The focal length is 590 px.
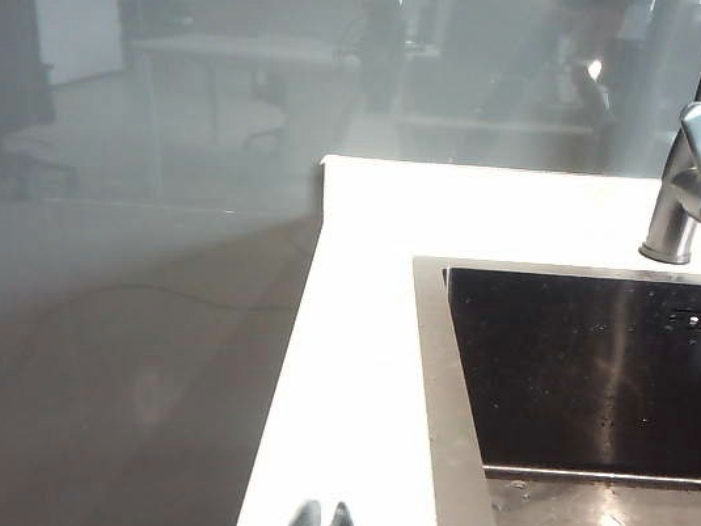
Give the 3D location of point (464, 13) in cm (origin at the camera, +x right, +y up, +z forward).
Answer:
(10.7, 23.4, 56.5)

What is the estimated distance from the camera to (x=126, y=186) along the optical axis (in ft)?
2.09

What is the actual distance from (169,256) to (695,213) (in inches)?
20.47

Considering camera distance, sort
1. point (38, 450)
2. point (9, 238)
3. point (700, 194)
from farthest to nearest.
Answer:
point (38, 450) → point (9, 238) → point (700, 194)

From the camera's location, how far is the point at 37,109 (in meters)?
0.61

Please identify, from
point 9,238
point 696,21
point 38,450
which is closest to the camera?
point 696,21

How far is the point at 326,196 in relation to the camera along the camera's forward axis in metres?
0.63

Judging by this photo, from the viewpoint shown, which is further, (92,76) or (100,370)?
(100,370)

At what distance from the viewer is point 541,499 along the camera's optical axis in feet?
1.73

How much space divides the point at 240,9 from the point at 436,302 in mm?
342

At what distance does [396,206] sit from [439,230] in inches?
2.17

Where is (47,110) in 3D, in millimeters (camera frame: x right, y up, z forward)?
(-297, 149, 613)

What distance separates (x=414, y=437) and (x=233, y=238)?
414 mm

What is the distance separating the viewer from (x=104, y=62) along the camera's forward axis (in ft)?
1.95

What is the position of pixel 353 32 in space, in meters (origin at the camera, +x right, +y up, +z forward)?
(0.003, 0.219, 0.577)

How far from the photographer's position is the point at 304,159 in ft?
2.04

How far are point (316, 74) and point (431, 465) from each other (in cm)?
43.2

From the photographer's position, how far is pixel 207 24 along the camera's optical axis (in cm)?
57.9

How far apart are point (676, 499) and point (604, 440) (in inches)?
3.21

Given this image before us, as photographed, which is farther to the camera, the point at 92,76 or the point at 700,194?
the point at 92,76

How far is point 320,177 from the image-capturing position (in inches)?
24.70

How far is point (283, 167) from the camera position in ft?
2.05

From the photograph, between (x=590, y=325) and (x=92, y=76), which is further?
(x=92, y=76)
